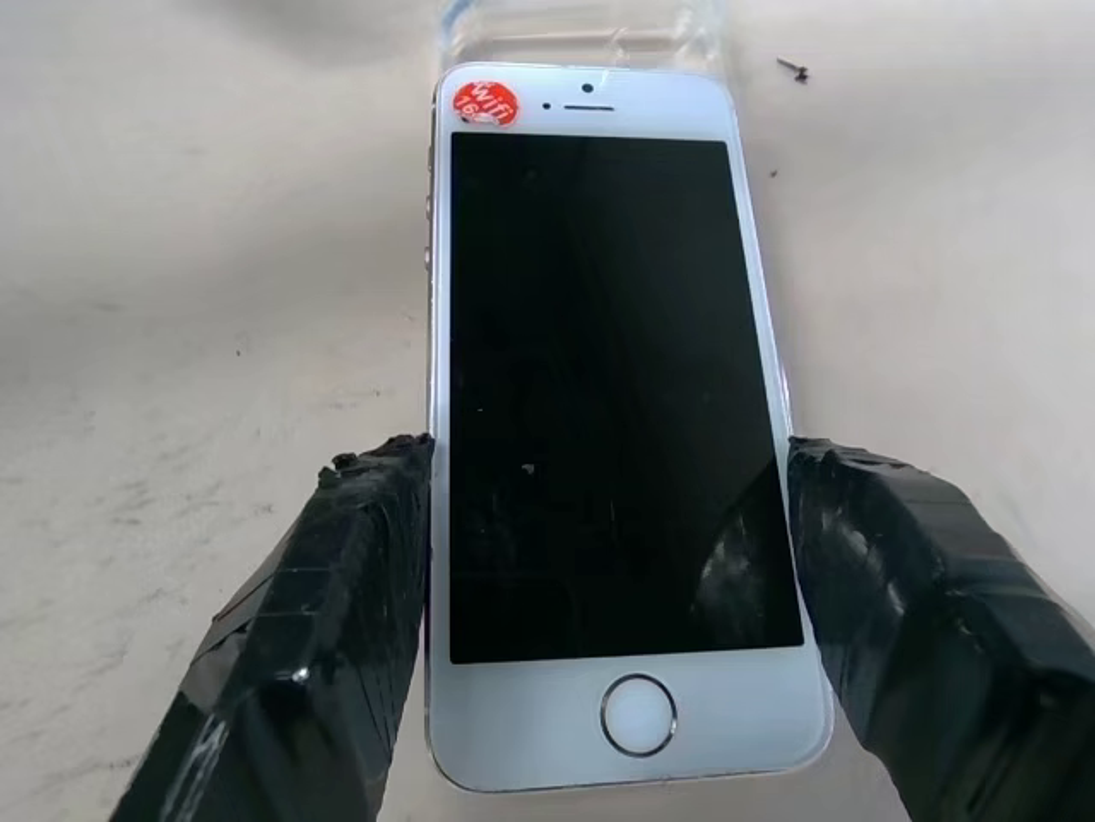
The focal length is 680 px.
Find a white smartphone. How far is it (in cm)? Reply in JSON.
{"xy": [621, 637], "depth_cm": 9.2}
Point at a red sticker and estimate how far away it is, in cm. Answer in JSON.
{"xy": [485, 101], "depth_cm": 12.1}
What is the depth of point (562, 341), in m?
0.107
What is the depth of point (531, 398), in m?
0.103
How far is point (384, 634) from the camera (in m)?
0.071
